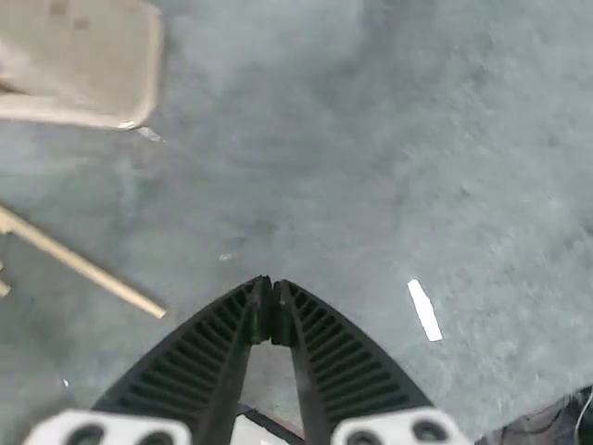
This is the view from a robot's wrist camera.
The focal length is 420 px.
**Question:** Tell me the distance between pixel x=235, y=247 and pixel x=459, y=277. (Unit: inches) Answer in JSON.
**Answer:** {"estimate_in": 5.8}

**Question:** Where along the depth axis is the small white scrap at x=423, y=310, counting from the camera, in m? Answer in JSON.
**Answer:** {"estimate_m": 0.275}

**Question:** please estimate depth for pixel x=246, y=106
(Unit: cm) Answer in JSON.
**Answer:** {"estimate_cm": 25.5}

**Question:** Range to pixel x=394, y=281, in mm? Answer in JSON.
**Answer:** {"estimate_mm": 272}

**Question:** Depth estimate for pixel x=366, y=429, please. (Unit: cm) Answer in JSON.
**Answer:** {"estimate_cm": 7.4}

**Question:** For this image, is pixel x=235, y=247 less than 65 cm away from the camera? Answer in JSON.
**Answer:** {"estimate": true}

